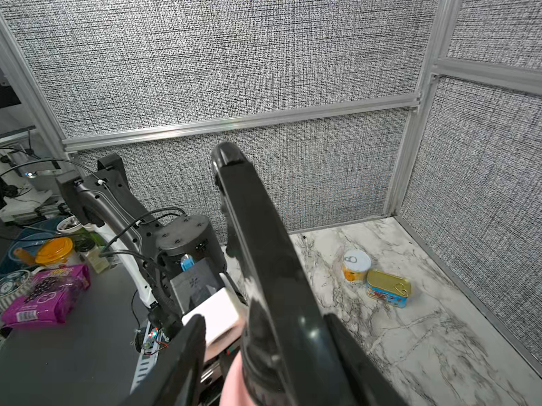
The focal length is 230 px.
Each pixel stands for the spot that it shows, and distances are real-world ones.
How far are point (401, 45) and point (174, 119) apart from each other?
2.091 feet

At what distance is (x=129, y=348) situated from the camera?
21.79 inches

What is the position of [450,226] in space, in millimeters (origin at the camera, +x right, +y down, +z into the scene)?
(513, 63, 679)

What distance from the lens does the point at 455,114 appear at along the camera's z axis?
0.610 meters

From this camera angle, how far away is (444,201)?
0.687 m

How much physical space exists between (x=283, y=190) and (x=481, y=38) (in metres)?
0.593

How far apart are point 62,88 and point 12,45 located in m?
0.105

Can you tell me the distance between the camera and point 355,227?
848mm

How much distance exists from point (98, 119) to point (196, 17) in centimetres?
35.0

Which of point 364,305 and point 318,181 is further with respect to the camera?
point 318,181

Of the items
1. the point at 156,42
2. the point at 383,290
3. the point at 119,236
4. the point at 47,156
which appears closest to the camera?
the point at 119,236

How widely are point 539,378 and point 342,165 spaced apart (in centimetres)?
61.1

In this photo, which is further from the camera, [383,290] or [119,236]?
[383,290]

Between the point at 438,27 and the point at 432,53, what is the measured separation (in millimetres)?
54

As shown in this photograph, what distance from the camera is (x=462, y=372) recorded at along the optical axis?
49.6cm

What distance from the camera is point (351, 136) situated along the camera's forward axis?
28.83 inches

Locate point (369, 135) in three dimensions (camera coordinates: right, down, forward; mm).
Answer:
(313, -203, 741)

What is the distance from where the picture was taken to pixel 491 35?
497 mm

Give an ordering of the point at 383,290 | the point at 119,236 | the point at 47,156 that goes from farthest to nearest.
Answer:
1. the point at 47,156
2. the point at 383,290
3. the point at 119,236

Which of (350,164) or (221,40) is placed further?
(350,164)

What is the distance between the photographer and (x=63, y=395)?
488mm

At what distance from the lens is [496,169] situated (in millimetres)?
539

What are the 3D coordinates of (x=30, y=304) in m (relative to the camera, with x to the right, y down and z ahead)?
(-0.622, 0.244, 0.585)
